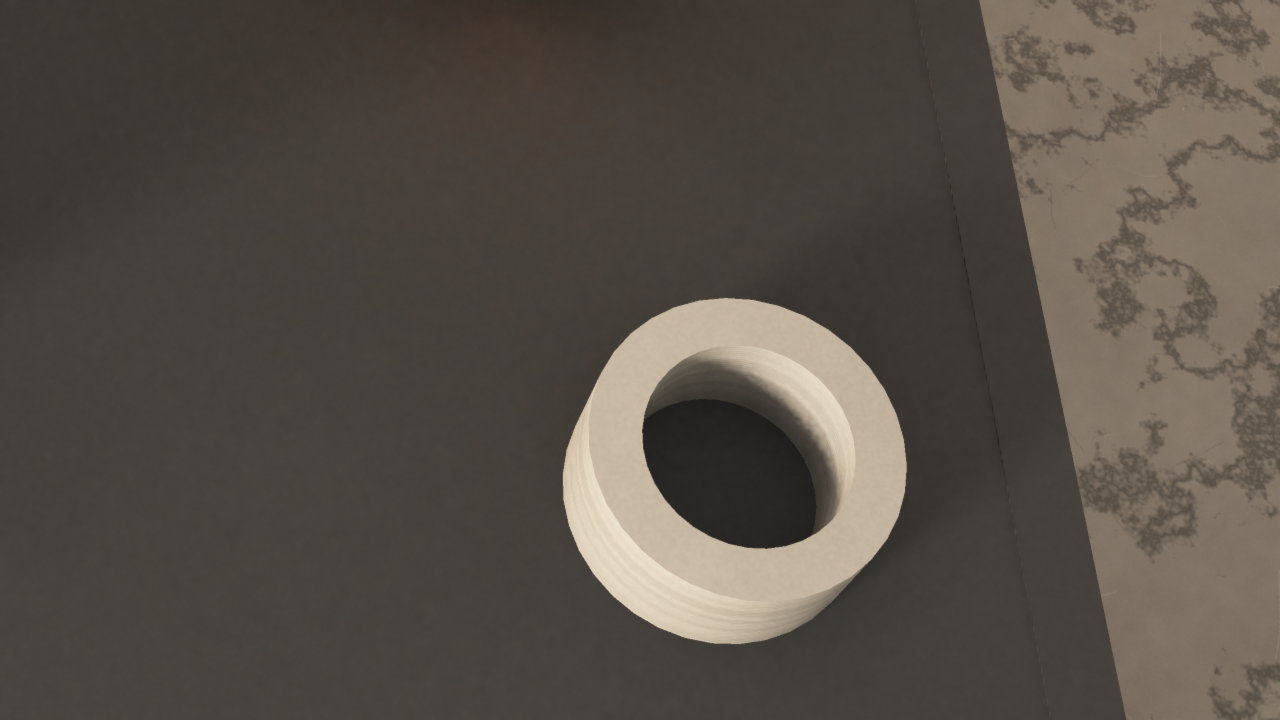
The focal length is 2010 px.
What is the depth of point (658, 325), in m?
0.295
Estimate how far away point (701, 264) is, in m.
0.324
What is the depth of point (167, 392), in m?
0.294
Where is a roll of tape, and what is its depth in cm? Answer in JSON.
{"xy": [779, 388], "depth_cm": 30.6}
